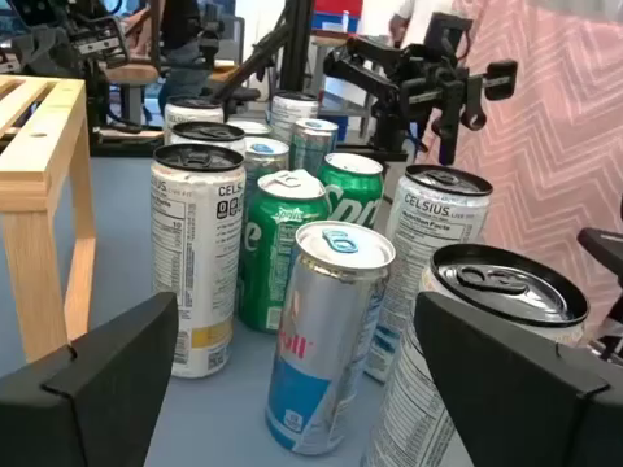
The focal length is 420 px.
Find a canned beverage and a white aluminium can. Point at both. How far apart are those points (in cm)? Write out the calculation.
Canned beverage: pixel (287, 206), depth ≈ 31.2 cm
White aluminium can: pixel (443, 195), depth ≈ 25.4 cm
Difference across the image ≈ 9.1 cm
Depth difference = 31.2 - 25.4 = 5.8 cm
Straight-line distance = √(difference across the image² + depth difference²) = √(9.1² + 5.8²) = 10.8 cm
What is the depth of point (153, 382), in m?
0.089
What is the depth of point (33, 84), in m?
0.345
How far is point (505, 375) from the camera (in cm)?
7.3
